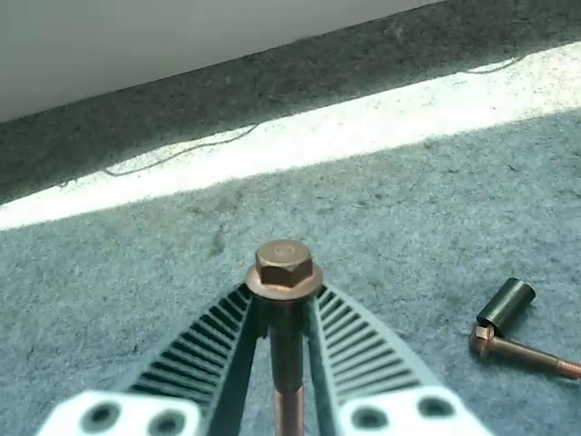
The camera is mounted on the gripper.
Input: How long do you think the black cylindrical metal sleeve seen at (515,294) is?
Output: 1.4 inches
